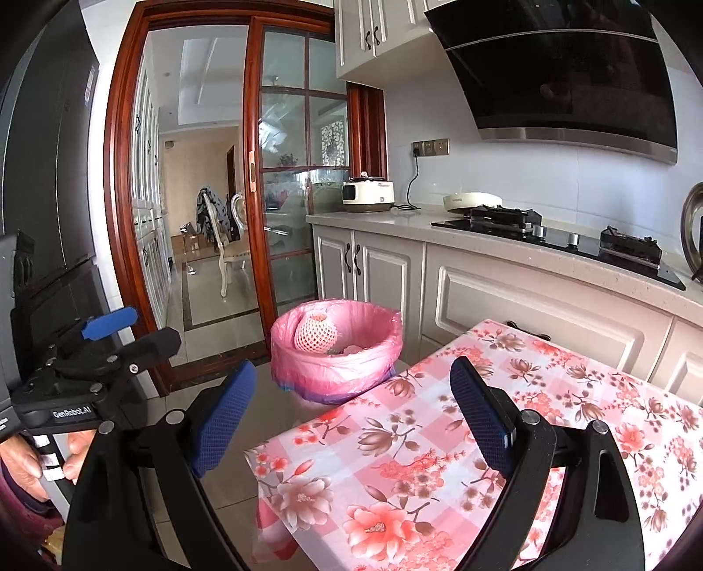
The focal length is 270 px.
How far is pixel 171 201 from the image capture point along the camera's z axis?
4.261m

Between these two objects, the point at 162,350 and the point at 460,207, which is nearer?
the point at 162,350

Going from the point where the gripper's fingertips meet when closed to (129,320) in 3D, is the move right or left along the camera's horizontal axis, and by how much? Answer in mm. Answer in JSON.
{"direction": "left", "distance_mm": 207}

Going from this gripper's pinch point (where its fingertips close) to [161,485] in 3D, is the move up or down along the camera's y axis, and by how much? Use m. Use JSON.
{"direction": "down", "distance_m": 0.017}

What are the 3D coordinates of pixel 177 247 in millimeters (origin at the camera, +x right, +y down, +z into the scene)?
(-3526, -862, 4577)

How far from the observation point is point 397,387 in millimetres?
438

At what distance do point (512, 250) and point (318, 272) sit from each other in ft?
3.506

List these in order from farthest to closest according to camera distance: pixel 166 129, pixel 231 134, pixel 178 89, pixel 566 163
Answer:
pixel 231 134
pixel 166 129
pixel 178 89
pixel 566 163

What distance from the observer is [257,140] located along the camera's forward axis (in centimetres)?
119.5

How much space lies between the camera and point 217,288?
280.4cm

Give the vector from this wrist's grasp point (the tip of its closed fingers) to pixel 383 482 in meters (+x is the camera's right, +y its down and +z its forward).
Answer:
(0.035, 0.194, 0.138)

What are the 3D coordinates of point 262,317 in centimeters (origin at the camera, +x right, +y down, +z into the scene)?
(-52.6, 15.3, 151.3)

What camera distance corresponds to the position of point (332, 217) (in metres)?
1.210

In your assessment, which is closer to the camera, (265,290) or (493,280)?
(493,280)

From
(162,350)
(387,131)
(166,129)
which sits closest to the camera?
(162,350)

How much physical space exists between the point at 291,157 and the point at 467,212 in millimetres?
1012

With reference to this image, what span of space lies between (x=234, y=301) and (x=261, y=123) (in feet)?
5.588

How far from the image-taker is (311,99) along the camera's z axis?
4.338 ft

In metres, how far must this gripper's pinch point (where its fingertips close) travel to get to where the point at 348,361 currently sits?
0.286

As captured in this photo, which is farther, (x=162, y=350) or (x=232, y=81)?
(x=232, y=81)

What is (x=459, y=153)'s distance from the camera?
1.159 metres

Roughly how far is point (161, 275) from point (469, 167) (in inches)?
105.46

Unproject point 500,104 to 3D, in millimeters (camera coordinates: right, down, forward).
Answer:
(574, -730, 758)

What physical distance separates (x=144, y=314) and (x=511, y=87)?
1921mm

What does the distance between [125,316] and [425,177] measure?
1.498m

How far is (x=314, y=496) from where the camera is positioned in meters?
0.250

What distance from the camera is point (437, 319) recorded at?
0.834 m
